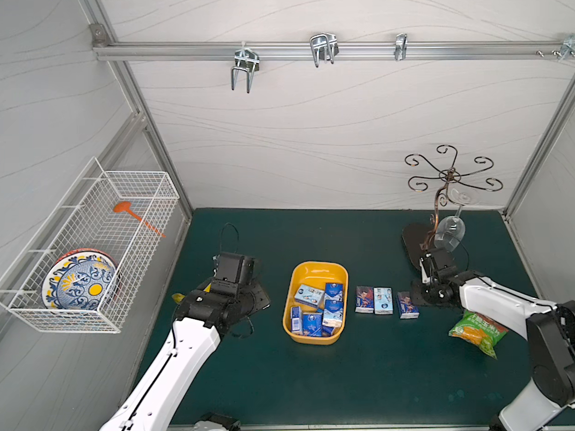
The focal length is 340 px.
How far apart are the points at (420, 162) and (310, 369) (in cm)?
62.7
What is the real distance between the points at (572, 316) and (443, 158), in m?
0.553
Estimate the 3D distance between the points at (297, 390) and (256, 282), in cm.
32.6
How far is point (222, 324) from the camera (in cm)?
53.6
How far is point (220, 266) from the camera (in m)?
0.598
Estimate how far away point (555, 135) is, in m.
1.005
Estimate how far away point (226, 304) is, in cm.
53.7
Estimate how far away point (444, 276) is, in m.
0.754
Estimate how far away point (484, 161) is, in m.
0.900
